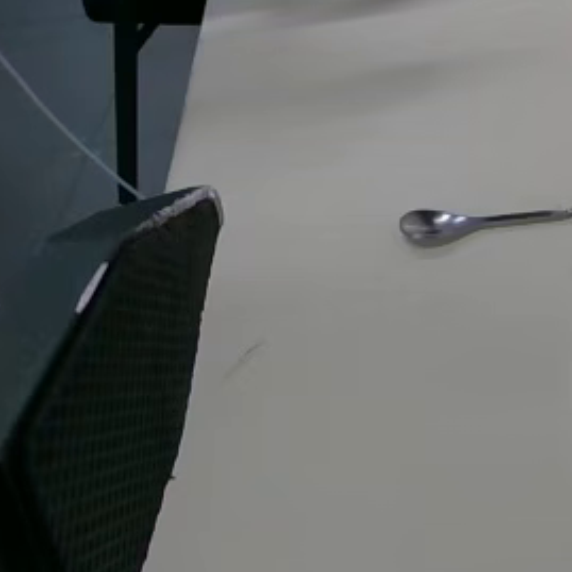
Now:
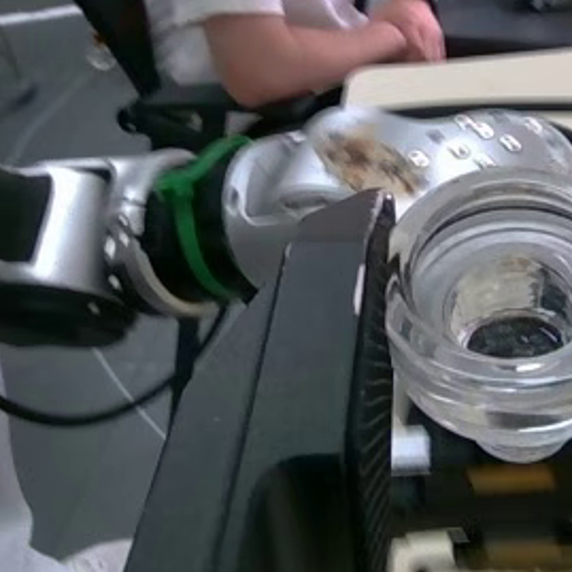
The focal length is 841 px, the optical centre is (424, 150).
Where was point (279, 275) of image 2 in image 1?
on the gripper
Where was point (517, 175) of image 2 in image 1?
moved
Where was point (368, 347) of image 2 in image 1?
on the gripper
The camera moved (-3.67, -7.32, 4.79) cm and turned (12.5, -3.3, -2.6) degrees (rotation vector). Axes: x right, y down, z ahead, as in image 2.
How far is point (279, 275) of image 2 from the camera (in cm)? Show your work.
In image 1: it moves with the camera, so can't triangulate
Estimated depth ≈ 7.9 cm
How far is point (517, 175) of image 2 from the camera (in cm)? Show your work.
In image 1: it moved, so can't triangulate
Estimated depth ≈ 9.6 cm
